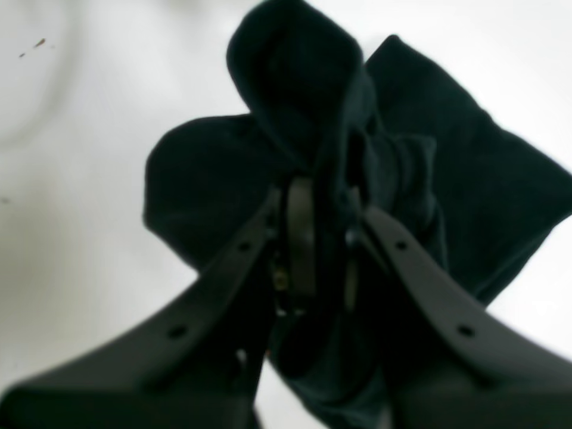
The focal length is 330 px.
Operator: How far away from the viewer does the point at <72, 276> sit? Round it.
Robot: Roughly 0.24 m from the viewpoint.
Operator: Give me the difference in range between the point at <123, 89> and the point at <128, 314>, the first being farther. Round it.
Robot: It's 0.04 m deeper.
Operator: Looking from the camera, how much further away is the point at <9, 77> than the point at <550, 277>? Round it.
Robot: Just about 0.06 m.
